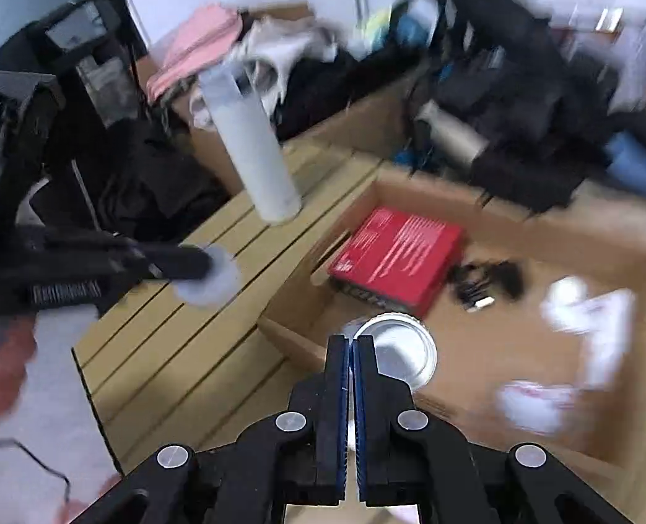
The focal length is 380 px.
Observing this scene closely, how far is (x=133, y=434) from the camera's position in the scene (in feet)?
1.18

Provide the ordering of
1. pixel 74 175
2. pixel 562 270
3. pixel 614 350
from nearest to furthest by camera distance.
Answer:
pixel 614 350, pixel 562 270, pixel 74 175

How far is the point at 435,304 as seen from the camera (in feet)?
1.19

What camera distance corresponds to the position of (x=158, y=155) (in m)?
0.82

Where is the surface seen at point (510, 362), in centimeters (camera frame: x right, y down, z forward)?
(16.2, 9.0, 29.8)

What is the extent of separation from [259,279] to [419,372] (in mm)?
350

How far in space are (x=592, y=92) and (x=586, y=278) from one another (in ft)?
1.54

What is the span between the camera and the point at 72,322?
1.34 meters

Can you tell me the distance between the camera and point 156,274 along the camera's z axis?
19.6cm

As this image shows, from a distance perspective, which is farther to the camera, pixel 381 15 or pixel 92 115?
pixel 92 115

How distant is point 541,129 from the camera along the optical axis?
40.8cm

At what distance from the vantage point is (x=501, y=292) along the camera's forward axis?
1.125 feet

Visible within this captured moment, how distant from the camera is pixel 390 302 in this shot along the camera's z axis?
1.136ft

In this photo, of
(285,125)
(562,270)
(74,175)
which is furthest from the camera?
(74,175)

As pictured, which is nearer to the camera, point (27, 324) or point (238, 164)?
point (27, 324)

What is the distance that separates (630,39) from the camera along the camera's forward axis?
437 mm

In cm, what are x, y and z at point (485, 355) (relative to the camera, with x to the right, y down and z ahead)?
(14.3, 8.4, 31.0)

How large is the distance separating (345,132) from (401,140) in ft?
0.53

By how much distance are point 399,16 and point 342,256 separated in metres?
0.56

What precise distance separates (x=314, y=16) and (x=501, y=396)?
4.151 feet

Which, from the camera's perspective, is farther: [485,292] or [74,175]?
[74,175]

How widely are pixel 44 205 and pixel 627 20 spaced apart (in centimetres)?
136.5

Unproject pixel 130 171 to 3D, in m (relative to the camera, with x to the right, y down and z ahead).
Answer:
(-0.453, -0.207, 0.793)
